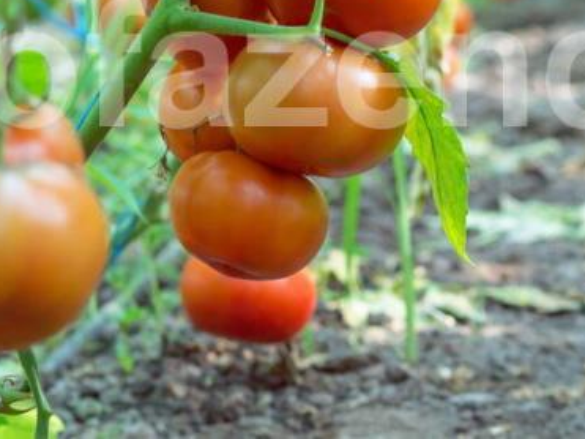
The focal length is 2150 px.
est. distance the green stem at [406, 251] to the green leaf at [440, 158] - 11.6 inches
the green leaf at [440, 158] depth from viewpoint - 33.3 inches
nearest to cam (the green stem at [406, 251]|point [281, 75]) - Point [281, 75]
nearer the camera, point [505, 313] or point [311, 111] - Point [311, 111]
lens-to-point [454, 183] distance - 33.2 inches
